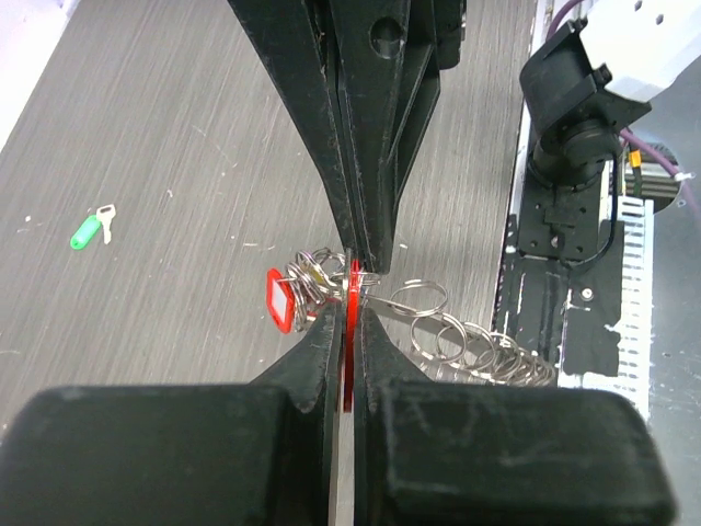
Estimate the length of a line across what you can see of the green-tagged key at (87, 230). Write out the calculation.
Actual span ≈ 4.8 cm
Endpoints: (73, 249), (97, 217)
Span in pixels = √((97 − 73)² + (249 − 217)²) = 40 px
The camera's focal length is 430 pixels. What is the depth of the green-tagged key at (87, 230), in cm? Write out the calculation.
Distance = focal length × actual span ÷ span in pixels = 430 × 4.8 ÷ 40 = 51.6 cm
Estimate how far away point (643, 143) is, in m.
0.411
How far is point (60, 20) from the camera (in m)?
0.689
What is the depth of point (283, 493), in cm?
4.4
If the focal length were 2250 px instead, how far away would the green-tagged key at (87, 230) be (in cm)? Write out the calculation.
Distance = focal length × actual span ÷ span in pixels = 2250 × 4.8 ÷ 40 = 270.0 cm
